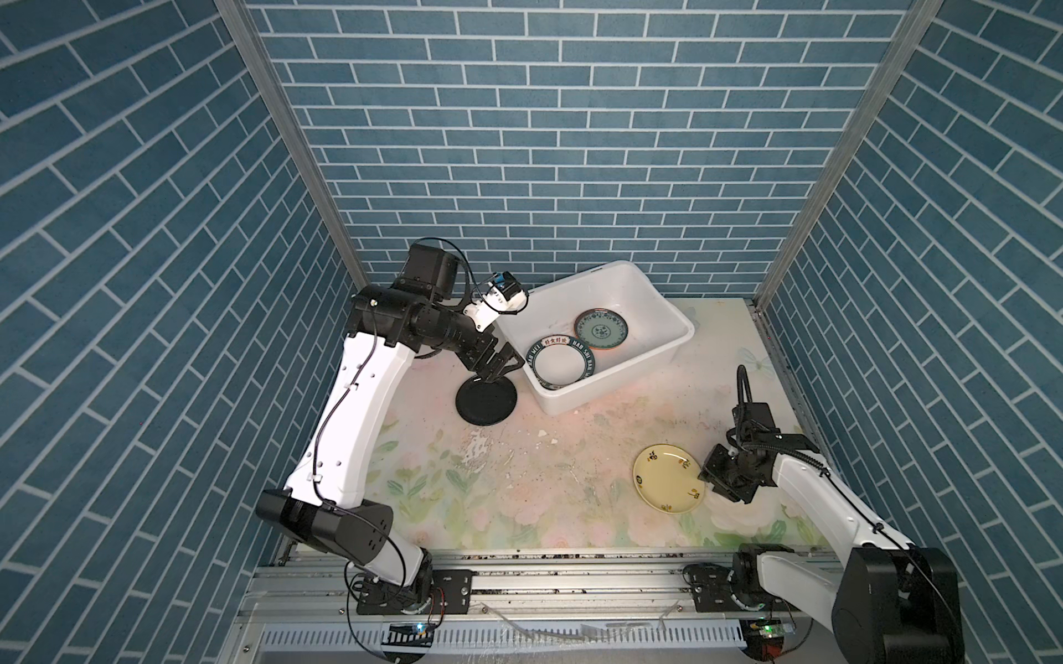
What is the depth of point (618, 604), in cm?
74.1
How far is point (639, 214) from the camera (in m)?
1.044
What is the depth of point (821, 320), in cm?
100.4
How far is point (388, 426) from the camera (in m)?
0.963
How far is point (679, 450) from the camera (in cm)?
92.1
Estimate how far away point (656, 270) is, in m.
1.194
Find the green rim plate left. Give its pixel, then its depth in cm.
(558, 362), 106.8 cm
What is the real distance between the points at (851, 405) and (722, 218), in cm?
53.6
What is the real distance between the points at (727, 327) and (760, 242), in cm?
25.1
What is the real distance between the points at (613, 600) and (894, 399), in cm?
66.0
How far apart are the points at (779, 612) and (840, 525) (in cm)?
37.8
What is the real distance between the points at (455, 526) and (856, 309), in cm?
96.9
